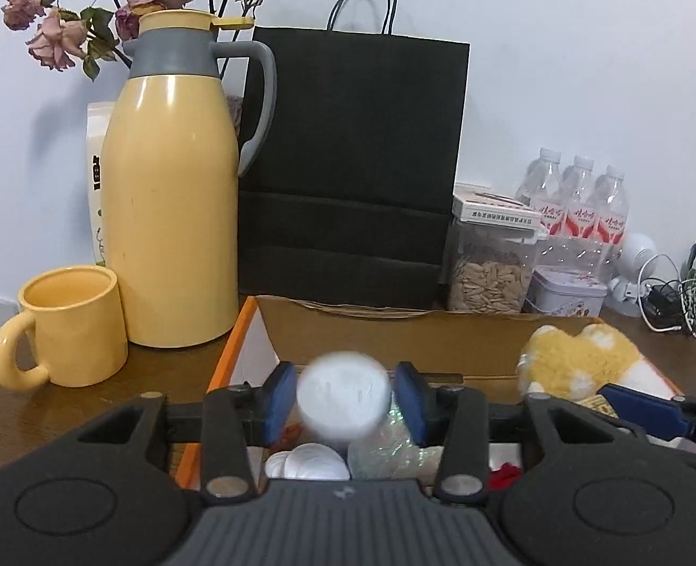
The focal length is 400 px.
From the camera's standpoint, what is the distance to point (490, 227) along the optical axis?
1.379 ft

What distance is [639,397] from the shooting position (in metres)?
0.15

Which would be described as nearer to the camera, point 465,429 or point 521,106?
point 465,429

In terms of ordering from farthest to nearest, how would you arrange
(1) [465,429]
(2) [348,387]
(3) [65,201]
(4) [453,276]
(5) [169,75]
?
(3) [65,201]
(4) [453,276]
(5) [169,75]
(2) [348,387]
(1) [465,429]

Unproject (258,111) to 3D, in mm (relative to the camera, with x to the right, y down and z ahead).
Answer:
(-103, -196, 420)

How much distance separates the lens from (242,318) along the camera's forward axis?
0.28 m

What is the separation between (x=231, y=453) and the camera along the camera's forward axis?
7.1 cm

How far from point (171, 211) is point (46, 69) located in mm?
518

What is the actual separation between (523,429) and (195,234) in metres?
0.31

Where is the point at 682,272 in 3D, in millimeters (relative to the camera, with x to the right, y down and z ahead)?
(661, -15, 582)

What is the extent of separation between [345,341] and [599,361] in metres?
0.20

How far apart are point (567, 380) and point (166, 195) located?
32.9 centimetres

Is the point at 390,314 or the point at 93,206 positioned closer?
the point at 390,314

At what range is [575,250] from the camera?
52.3 centimetres

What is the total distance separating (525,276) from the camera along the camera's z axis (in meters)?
0.46

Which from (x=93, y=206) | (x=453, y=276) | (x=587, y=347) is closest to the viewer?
(x=587, y=347)

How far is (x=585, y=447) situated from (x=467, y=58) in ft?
1.39

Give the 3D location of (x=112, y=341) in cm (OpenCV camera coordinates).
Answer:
(-19.9, 5.1, 29.4)

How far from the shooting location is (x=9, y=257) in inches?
23.69

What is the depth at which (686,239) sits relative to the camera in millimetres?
558

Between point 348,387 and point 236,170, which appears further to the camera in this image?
point 236,170

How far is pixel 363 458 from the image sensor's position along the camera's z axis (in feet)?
0.65

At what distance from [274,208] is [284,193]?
2.1cm
